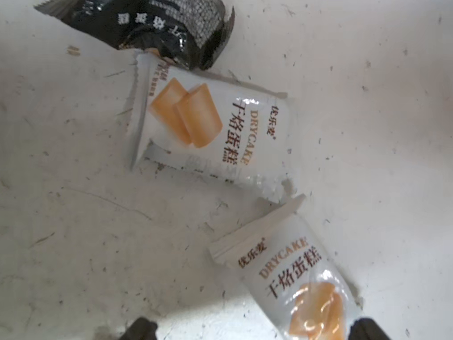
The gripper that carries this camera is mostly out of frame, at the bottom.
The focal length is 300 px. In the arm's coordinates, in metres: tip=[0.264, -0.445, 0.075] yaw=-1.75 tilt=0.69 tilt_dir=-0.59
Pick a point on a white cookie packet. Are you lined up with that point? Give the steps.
White cookie packet: at (296, 295)
Spot straight below the gripper: (219, 289)
Offset right in the picture ~ 0.032 m
Offset up in the picture ~ -0.001 m
Picture right, in the arm's axes = (cos(yaw), sin(yaw)) = (cos(-1.75), sin(-1.75)) = (-0.178, -0.984)
Picture up, in the arm's axes = (-sin(yaw), cos(yaw)) = (0.984, -0.178)
Move = offset right * picture right + offset up * picture up = 0.032 * (-0.178, -0.984) + (-0.001) * (0.984, -0.178) = (-0.007, -0.031) m
Target = tip + move = (0.264, -0.445) + (-0.007, -0.031) = (0.257, -0.476) m
Distance to move = sqrt((-0.007)**2 + (-0.031)**2) = 0.032 m
Lined up (within 0.02 m)? 0.032 >= 0.02, so no
